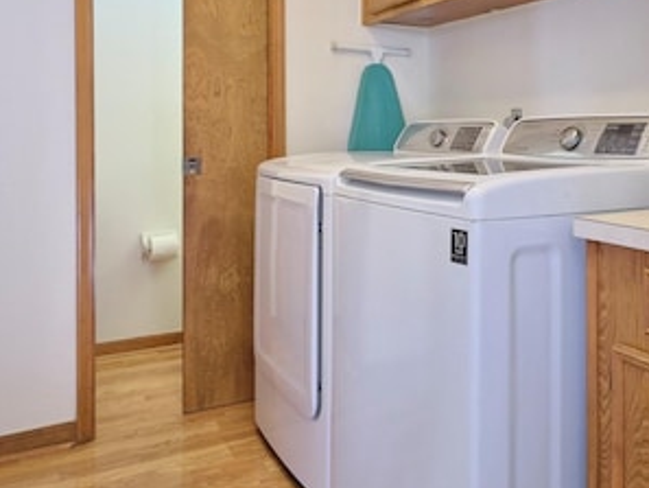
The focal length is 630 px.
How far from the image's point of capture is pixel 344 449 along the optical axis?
1.74 m

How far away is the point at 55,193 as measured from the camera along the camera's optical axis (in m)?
2.46

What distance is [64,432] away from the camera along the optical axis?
101 inches

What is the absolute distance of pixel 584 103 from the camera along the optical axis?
187 cm

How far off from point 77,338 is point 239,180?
2.60 feet

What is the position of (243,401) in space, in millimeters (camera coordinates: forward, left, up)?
(2831, 296, -619)

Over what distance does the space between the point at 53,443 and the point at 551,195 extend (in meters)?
2.07

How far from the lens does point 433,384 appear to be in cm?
131

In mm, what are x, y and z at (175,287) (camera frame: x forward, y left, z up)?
(3583, 731, -198)

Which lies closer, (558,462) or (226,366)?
(558,462)

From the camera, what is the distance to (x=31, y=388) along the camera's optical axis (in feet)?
8.27

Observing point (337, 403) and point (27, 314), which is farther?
point (27, 314)

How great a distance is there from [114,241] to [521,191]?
8.89ft

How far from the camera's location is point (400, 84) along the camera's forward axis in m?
2.77

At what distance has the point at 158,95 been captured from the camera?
11.2ft

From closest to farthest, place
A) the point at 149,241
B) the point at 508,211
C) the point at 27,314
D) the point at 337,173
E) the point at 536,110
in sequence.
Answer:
the point at 508,211
the point at 337,173
the point at 536,110
the point at 27,314
the point at 149,241

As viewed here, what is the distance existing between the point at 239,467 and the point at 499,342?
136 centimetres

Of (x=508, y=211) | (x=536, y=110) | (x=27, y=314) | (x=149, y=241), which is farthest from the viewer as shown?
(x=149, y=241)

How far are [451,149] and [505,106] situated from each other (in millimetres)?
296

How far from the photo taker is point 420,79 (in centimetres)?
279

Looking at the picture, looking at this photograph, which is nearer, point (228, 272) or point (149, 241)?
point (228, 272)

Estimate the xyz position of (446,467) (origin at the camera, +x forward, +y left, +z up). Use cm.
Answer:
(129, -25, -43)

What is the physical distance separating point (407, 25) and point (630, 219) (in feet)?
6.06
